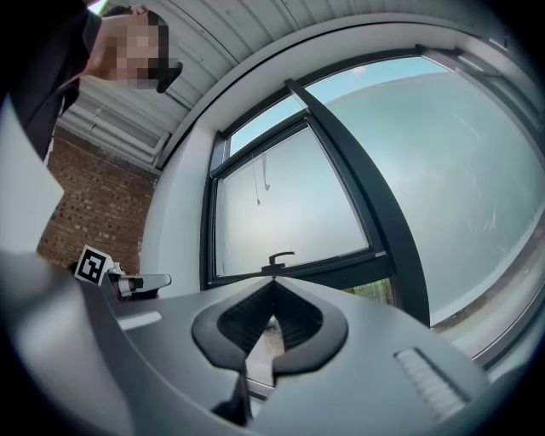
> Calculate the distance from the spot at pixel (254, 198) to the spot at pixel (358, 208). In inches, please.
21.0 inches.
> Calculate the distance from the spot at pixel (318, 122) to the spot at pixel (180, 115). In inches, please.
66.2 inches.
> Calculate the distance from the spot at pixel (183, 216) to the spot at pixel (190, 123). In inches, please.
47.6 inches.
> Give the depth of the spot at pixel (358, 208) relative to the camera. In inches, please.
14.6 inches.
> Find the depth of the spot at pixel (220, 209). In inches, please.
33.6 inches.
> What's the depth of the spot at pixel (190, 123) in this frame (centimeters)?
113.0 centimeters.
